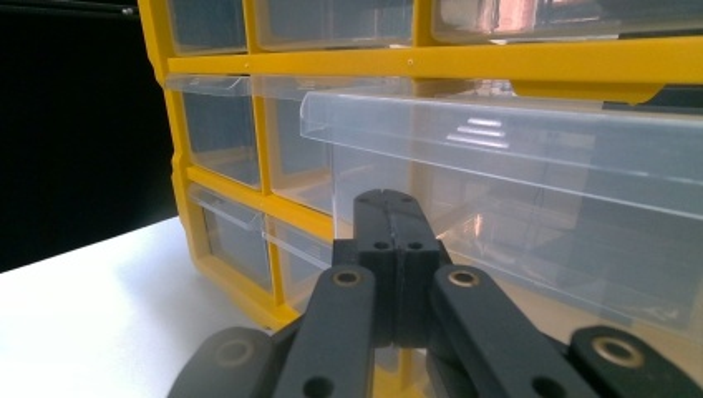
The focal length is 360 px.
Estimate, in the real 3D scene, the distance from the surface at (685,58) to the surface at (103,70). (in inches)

32.4 in

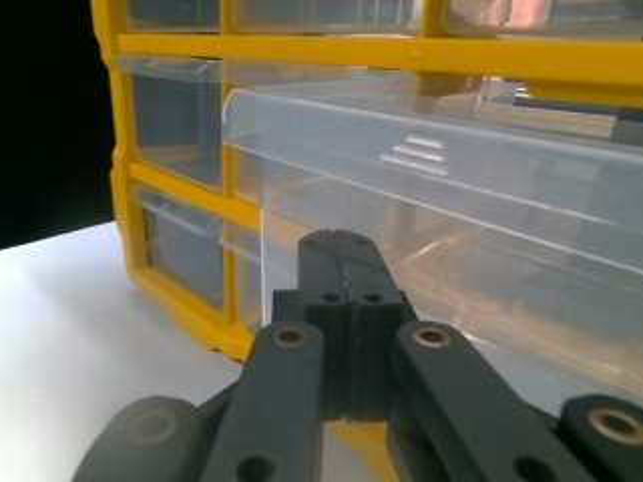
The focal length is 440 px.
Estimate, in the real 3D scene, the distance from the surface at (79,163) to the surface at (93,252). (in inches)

19.3 in

